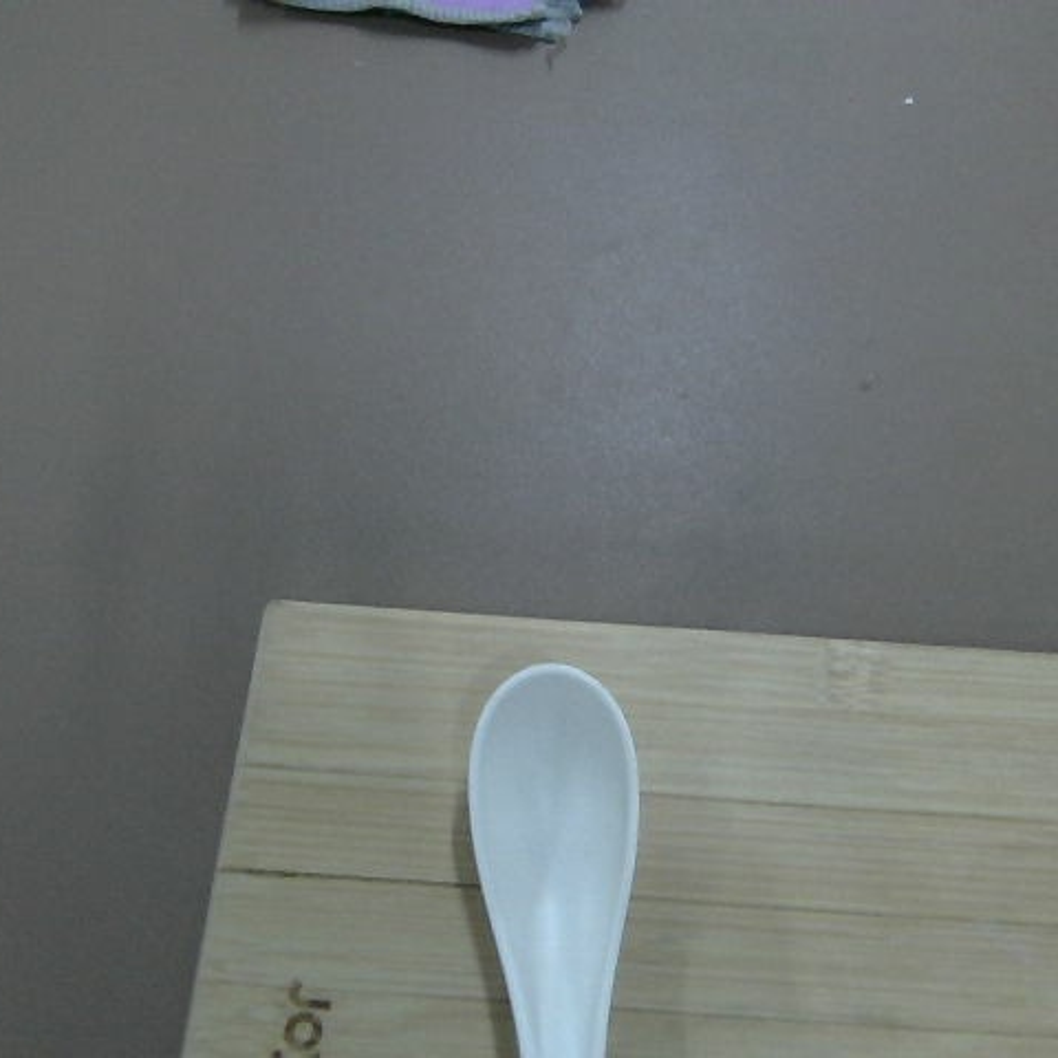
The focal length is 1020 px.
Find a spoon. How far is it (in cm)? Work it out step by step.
Pixel: (554, 772)
Opposite edges: (477, 860), (633, 860)
Size in pixels = 633 - 477 = 156 px
True size ~ 3.3 cm
Distance = focal length * true size / size in pixels = 1020 * 3.3 / 156 = 21.6 cm
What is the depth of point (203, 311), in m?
0.303
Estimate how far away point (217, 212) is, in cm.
31.9
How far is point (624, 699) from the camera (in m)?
0.242
